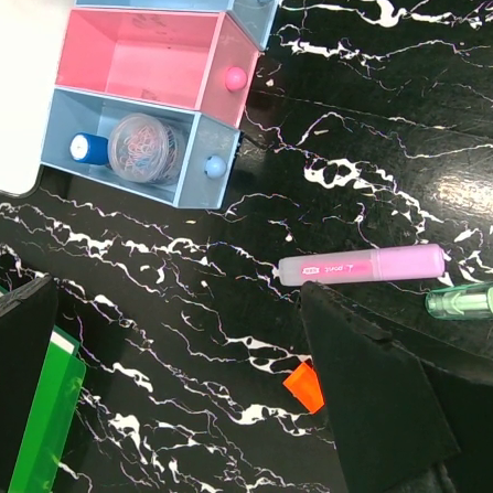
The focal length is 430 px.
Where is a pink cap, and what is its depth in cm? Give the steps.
Pixel: (414, 261)
Endpoints: (409, 246), (411, 278)
Apparent span = sqrt((411 - 409)^2 + (278 - 246)^2) = 32 px
Physical span ≈ 2.3 cm
Depth = focal length * physical span / apparent span = 430 * 2.3 / 32 = 30.9 cm
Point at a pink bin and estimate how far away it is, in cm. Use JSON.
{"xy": [185, 60], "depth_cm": 41.4}
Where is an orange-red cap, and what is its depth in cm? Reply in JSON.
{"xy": [303, 383], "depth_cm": 33.9}
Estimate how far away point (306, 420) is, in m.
0.352
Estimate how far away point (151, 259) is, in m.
0.432
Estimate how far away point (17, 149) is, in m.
0.471
